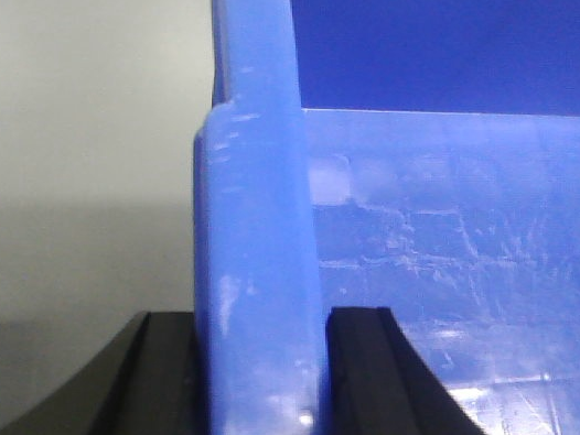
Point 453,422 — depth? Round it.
8 centimetres.
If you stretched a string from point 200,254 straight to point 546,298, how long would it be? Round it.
27 centimetres.
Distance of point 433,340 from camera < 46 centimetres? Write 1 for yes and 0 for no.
1
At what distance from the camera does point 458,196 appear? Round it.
32 centimetres.
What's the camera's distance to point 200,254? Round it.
10 centimetres.
